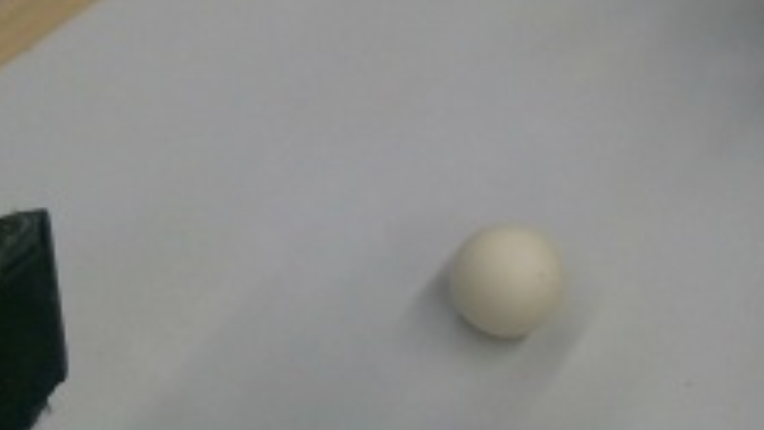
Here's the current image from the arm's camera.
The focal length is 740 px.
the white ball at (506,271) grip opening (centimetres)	3.6
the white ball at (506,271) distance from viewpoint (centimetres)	24.5
